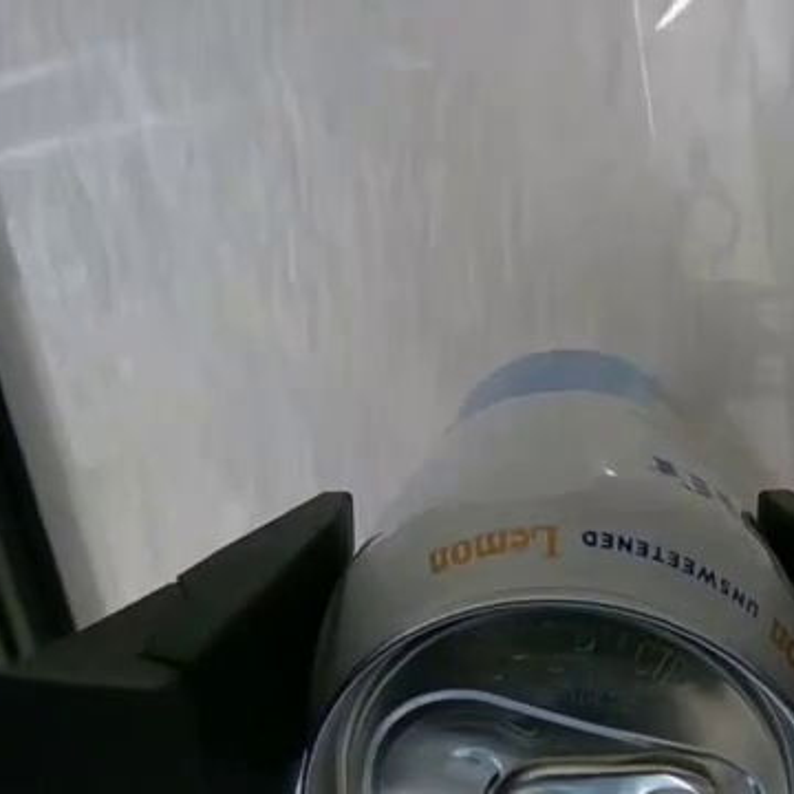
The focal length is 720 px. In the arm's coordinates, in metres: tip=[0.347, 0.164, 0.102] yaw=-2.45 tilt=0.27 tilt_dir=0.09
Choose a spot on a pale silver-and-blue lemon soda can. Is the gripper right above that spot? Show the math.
Pale silver-and-blue lemon soda can: pixel (583, 596)
Spot straight below the gripper: (565, 528)
Offset right in the image ≈ 0.006 m
Offset up in the image ≈ 0.008 m, after correcting for the viewing angle (in raw pixels, the point is below the landing spot)
Image right, in the arm's axes = (cos(yaw), sin(yaw)) = (cos(-2.45), sin(-2.45)) = (-0.770, -0.638)
Image up, in the arm's axes = (-sin(yaw), cos(yaw)) = (0.638, -0.770)
Move = offset right × image right + offset up × image up = 0.006 × (-0.770, -0.638) + 0.008 × (0.638, -0.770) = (0.000, -0.010) m
Goal = tip + move = (0.347, 0.164) + (0.000, -0.010) = (0.347, 0.154) m
Distance to move = √(0.000² + (-0.010)²) = 0.010 m
Lined up (within 0.02 m)? 0.010 < 0.02, so yes
